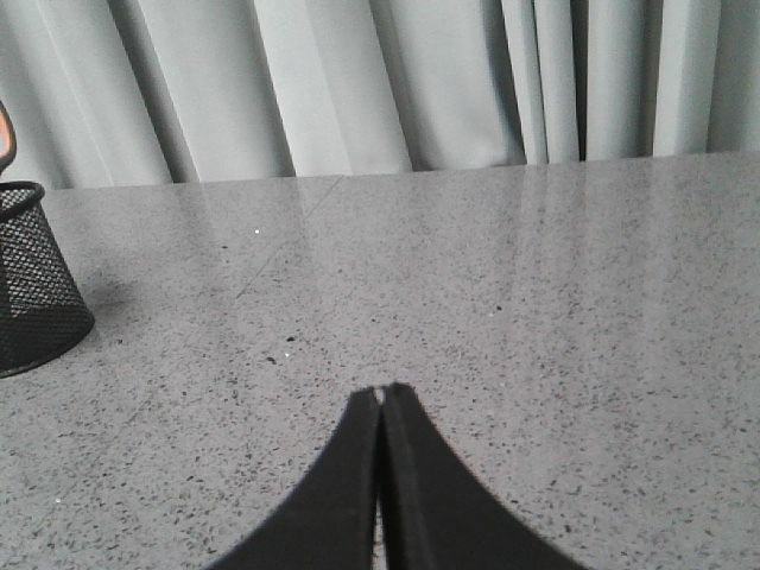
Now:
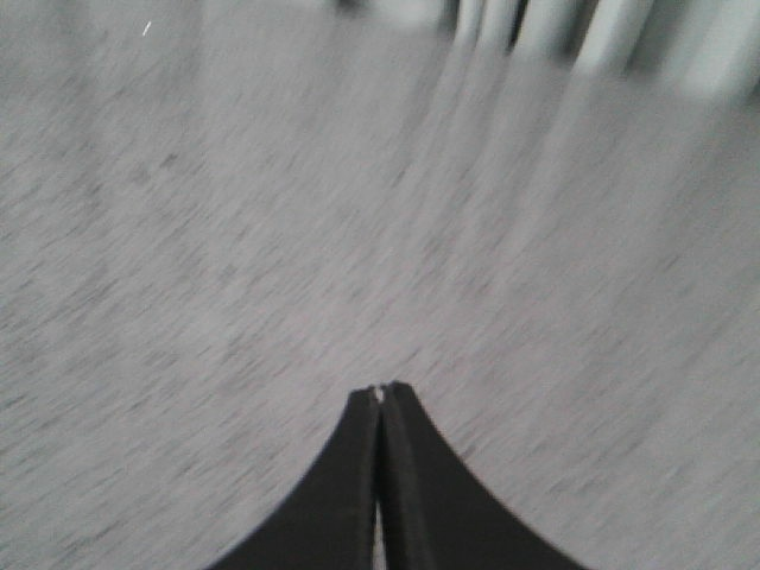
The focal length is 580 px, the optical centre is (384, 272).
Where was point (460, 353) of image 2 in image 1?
[607, 484]
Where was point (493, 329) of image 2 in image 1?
[637, 450]
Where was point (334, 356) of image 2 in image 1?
hidden
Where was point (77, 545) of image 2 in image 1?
out of view
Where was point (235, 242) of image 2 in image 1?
hidden
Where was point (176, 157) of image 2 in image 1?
[297, 338]
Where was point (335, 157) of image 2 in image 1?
[437, 304]
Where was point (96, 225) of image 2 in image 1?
[239, 417]
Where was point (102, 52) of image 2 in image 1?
[225, 261]
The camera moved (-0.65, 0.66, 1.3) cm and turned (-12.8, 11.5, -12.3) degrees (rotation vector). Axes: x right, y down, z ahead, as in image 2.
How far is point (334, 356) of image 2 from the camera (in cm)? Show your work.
Same point in image 1: hidden, so can't triangulate
Estimated depth ≈ 22.5 cm
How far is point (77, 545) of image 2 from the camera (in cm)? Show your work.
Same point in image 1: out of view, so can't triangulate
Estimated depth ≈ 15.9 cm
